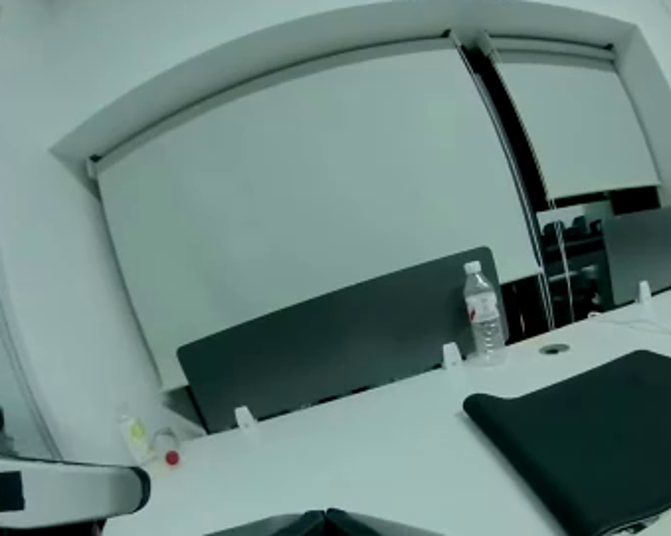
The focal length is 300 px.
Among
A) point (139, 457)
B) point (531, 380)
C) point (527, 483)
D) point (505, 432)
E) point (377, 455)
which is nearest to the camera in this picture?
point (527, 483)

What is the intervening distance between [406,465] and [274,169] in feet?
2.693

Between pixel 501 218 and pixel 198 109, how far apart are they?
978 millimetres

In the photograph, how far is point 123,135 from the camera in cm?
89.1

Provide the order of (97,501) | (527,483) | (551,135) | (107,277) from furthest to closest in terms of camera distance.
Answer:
(551,135) → (107,277) → (527,483) → (97,501)

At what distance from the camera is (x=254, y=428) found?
626mm

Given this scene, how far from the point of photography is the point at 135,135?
2.931ft

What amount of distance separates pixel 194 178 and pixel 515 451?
996 mm

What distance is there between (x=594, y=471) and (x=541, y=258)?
81.1 centimetres

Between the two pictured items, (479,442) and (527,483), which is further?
(479,442)

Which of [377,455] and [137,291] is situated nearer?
[377,455]

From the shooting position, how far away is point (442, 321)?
0.662 metres

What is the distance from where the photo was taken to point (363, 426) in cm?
48.7

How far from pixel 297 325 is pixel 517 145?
0.982m

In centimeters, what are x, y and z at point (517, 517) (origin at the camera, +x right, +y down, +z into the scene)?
(18.0, 22.2, 19.3)

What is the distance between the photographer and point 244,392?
2.151ft

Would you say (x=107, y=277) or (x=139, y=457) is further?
(x=107, y=277)

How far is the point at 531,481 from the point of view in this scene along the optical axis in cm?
22.6

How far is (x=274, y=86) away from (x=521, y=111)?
0.834 m

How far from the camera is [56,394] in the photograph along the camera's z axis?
0.482m

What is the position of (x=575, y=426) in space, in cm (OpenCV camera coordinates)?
(31.1, 17.8, 28.5)

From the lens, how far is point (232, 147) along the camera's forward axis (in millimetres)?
887

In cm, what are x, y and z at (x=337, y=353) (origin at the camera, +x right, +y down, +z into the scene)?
(0.5, 19.1, 66.0)
